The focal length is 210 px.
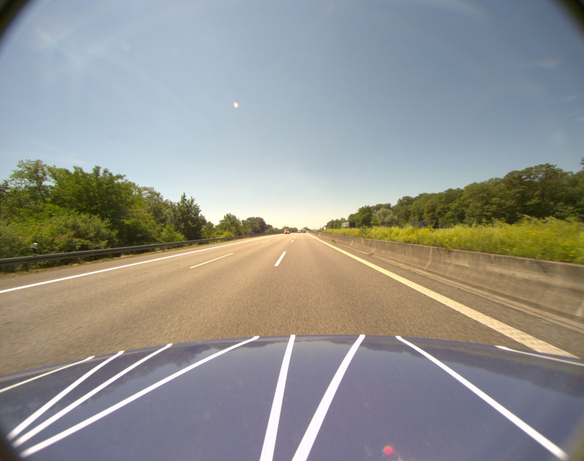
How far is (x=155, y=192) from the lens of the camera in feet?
184

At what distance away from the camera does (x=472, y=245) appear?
5.66 m

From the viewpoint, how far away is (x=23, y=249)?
10.8 meters

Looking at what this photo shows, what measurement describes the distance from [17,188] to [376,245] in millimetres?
66868

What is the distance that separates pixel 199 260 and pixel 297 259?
587 centimetres

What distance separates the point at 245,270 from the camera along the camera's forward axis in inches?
347

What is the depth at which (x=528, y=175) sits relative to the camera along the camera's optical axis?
67.9 metres

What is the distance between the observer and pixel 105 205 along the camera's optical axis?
18.2 m

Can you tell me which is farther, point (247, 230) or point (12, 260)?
point (247, 230)

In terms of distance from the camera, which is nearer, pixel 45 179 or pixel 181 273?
pixel 181 273

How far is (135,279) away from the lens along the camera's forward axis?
7671 millimetres

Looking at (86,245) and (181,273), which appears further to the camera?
(86,245)

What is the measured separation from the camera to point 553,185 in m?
68.1

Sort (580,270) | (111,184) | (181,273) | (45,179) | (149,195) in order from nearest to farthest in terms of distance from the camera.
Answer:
1. (580,270)
2. (181,273)
3. (111,184)
4. (45,179)
5. (149,195)

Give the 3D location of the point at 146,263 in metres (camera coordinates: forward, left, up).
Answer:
(11.83, 8.46, -1.79)

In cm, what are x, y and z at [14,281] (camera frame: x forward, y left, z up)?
(809, 1097, -192)

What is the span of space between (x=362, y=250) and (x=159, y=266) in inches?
471

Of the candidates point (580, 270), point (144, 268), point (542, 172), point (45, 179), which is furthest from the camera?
point (542, 172)

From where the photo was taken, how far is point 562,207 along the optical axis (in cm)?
6293

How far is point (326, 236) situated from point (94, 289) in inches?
1198

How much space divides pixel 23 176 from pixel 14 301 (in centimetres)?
5423

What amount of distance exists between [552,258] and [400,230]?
948 centimetres

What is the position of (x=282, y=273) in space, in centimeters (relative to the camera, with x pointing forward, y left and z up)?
(795, 41, -157)
